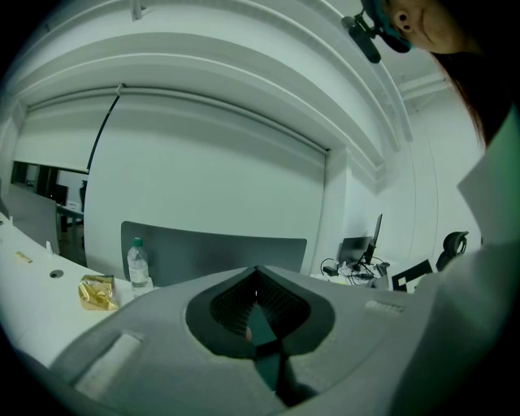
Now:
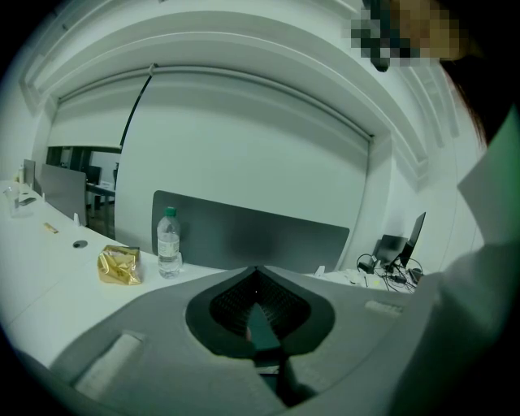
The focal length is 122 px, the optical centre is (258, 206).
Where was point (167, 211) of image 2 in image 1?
[135, 242]
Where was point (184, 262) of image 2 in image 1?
[154, 285]
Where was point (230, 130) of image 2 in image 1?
[192, 155]
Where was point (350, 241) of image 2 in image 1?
[315, 248]
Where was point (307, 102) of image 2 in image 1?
[266, 124]
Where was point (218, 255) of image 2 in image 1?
[186, 277]
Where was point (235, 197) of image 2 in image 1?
[199, 220]
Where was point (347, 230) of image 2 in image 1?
[305, 240]
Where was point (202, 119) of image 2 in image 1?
[166, 144]
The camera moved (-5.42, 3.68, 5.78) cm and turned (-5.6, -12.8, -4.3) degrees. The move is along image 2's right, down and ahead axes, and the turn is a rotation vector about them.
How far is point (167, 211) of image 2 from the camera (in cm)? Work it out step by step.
Same point in image 1: (135, 242)
Lens distortion: too large to triangulate
Depth by eye ≈ 29.4 cm
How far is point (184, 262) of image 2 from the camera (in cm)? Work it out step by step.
Same point in image 1: (154, 285)
Lens distortion: too large to triangulate
Depth by eye ≈ 39.6 cm
